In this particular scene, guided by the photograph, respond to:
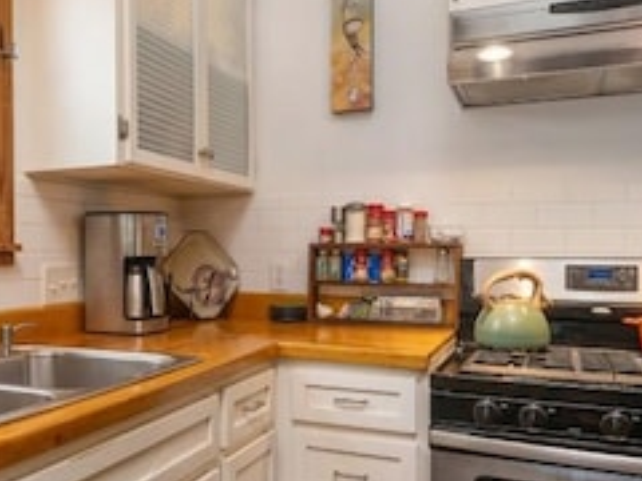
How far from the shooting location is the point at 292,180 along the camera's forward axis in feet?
8.51

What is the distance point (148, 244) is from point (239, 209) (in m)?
0.63

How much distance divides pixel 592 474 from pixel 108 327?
1.29 metres

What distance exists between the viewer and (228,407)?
159 cm

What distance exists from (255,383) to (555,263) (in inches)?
42.2

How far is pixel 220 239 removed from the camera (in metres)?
2.64

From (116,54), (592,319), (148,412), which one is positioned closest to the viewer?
(148,412)

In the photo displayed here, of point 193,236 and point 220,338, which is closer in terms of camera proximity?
point 220,338

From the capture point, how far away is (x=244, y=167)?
2507 mm

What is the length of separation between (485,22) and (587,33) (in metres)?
0.25

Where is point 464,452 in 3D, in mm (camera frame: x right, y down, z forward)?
(310, 496, 1696)

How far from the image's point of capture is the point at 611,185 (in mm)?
2336

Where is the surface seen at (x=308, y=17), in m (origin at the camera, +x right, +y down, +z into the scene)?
(-0.07, -0.82, 2.59)

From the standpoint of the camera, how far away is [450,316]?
2.37 m

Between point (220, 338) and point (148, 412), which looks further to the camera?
point (220, 338)

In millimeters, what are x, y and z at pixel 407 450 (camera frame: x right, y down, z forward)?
(193, 519, 1773)

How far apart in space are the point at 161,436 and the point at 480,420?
2.54 feet

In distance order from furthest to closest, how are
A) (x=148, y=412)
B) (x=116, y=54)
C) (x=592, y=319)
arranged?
1. (x=592, y=319)
2. (x=116, y=54)
3. (x=148, y=412)

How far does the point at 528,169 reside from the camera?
2.39 metres

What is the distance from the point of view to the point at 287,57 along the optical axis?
8.57 feet

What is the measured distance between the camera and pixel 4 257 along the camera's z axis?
1.72 meters

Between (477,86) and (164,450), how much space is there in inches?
58.3

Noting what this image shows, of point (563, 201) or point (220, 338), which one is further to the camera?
point (563, 201)
